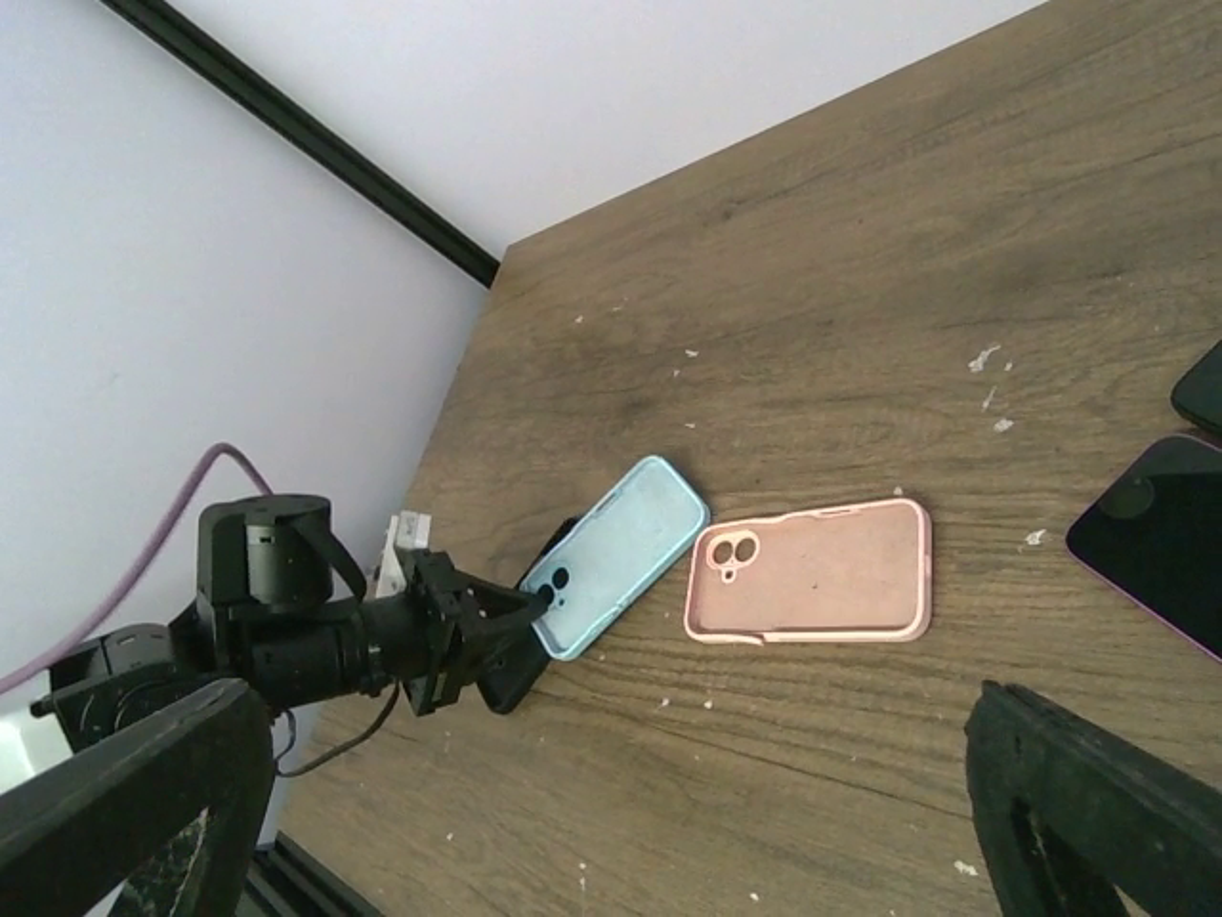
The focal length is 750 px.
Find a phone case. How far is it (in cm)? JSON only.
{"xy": [837, 574], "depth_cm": 41.7}
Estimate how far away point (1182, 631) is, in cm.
29.3
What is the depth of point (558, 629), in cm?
53.4
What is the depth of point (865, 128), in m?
0.578
